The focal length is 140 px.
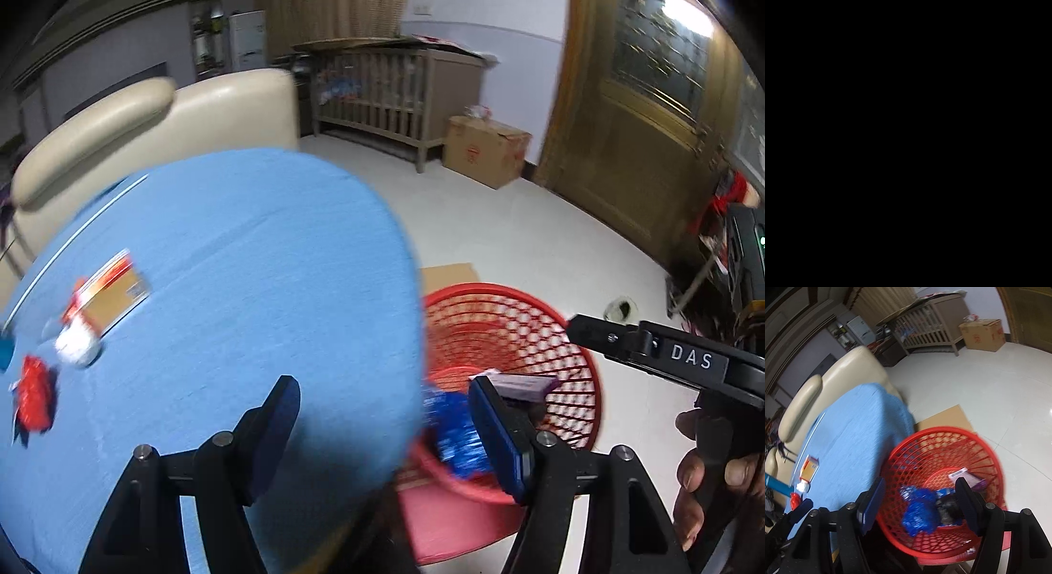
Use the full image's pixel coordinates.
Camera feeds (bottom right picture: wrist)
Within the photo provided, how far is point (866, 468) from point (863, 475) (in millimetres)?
14

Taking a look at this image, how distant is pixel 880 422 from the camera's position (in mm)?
305

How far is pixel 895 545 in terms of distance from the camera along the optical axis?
0.544ft

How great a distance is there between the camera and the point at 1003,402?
830mm

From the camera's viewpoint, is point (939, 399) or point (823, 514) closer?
point (823, 514)

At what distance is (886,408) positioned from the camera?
0.348 m

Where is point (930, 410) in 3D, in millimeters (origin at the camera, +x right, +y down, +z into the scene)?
(189, -177, 1189)

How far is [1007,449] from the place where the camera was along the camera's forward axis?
64.6 centimetres

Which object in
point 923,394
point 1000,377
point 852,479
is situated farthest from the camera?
point 923,394

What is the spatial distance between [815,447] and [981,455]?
62.3cm

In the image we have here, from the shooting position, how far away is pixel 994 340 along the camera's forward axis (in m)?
1.126

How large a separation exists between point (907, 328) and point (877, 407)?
2.078m

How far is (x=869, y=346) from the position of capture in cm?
325.0

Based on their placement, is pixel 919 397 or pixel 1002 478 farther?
pixel 919 397

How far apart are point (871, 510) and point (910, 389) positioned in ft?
5.224

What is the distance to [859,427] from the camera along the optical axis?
34.5 centimetres

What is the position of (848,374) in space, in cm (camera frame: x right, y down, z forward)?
(-39.4, -36.8, 77.0)
